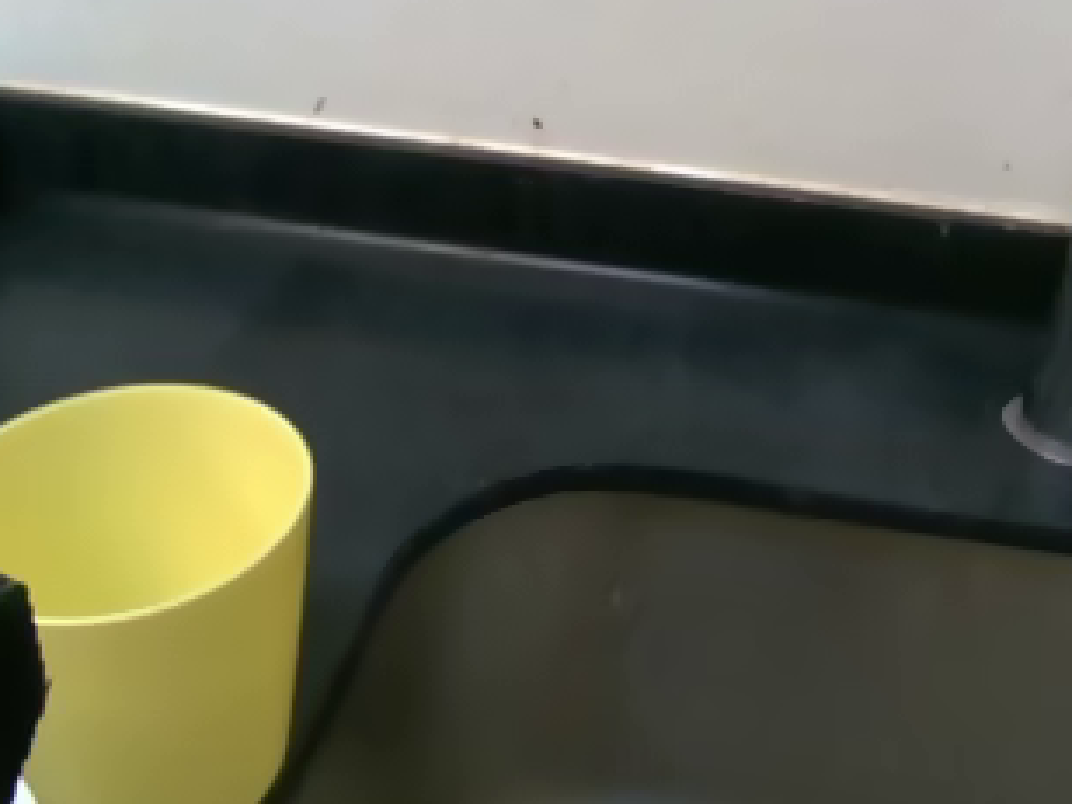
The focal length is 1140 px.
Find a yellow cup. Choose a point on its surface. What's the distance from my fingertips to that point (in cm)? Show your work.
Where the fingertips would meet: pixel (601, 605), depth: about 9.8 cm
Yellow cup: pixel (127, 495), depth: about 25.2 cm
Ahead = object depth - fingertip depth = 25.2 - 9.8 = 15.4 cm
Right of the fingertips: about -10.5 cm
Down from the fingertips: about 2.2 cm
Distance = sqrt(ahead^2 + right^2 + down^2) = sqrt(15.4^2 + (-10.5)^2 + 2.2^2) = 18.8 cm
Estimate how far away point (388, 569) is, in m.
0.31
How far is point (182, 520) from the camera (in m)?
0.26
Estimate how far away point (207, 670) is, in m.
0.21
